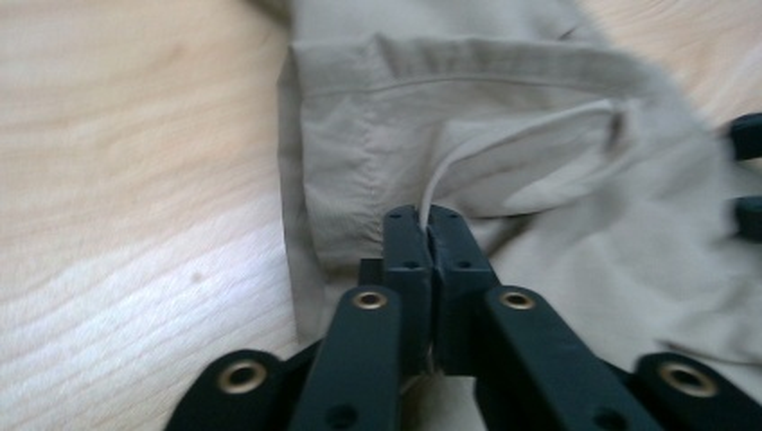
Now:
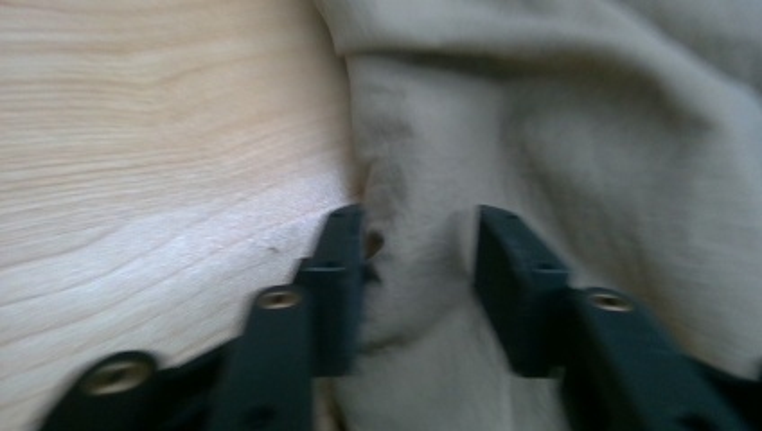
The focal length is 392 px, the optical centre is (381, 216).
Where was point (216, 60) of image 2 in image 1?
[147, 119]
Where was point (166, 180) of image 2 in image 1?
[102, 227]
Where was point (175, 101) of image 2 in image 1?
[110, 159]
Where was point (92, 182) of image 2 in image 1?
[38, 235]
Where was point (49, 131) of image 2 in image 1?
[0, 196]
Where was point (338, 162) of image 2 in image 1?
[254, 196]
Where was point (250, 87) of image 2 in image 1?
[177, 139]
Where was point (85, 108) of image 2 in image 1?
[31, 173]
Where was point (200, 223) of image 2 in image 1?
[132, 260]
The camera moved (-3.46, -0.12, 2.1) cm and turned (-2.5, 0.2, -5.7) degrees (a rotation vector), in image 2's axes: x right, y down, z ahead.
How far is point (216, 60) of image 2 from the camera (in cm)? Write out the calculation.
Match in image 1: (147, 119)
Lens distortion: small
With the camera's turn undone = (147, 119) rotated by (2.5, -0.2, 5.7) degrees = (154, 77)
Disparity in x = 154 − 216 = -62 px
Pixels from centre = 154 − 381 = -227 px
Depth = (focal length × move right − pixels from centre × move ahead) ÷ disparity = (392 × (-3.46) − (-227) × 2.1) ÷ (-62) = (-1356.32 − (-476.7)) ÷ (-62) = -879.62 ÷ (-62) = 14.2 cm
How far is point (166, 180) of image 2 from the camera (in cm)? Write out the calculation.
Match in image 1: (102, 227)
Lens distortion: small
With the camera's turn undone = (102, 227) rotated by (2.5, -0.2, 5.7) degrees = (101, 182)
Disparity in x = 101 − 166 = -65 px
Pixels from centre = 101 − 381 = -280 px
Depth = (focal length × move right − pixels from centre × move ahead) ÷ disparity = (392 × (-3.46) − (-280) × 2.1) ÷ (-65) = (-1356.32 − (-588)) ÷ (-65) = -768.32 ÷ (-65) = 11.8 cm
